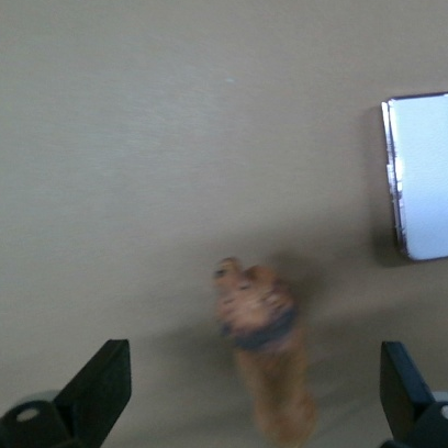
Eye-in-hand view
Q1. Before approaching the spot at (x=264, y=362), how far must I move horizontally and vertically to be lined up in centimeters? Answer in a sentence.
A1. Lining up the fingers on the spot at (x=264, y=362) means moving them 0.2 centimetres right and 1.6 centimetres down.

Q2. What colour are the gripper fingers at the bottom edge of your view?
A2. Black.

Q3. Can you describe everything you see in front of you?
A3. I see a plain greyish-beige surface with a blurry orange-brown figurine near the bottom centre, which seems to have an animal-like head and a dark band around its neck. A pale, flat object with a shiny edge is partly visible at the right. My two dark gripper fingers show in the lower corners.

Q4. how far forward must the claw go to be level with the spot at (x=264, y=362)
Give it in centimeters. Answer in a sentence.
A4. For the fingertips to be even with the spot at (x=264, y=362), the arm must advance 2.2 centimetres.

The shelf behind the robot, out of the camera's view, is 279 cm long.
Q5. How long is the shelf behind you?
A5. The shelf behind me is 279 cm long.

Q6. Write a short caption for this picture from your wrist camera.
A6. A small orange-brown figurine sits between the gripper's dark fingers on a plain surface, with a pale shiny-edged object to the right.

